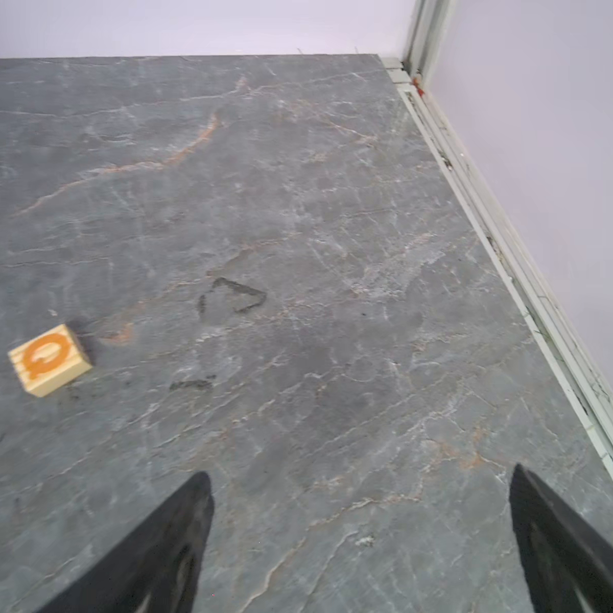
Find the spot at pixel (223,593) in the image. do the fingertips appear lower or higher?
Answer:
higher
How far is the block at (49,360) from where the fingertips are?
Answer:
about 221 mm
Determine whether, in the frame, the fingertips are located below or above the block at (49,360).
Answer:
below
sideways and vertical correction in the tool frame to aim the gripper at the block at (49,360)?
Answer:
left by 190 mm and down by 36 mm
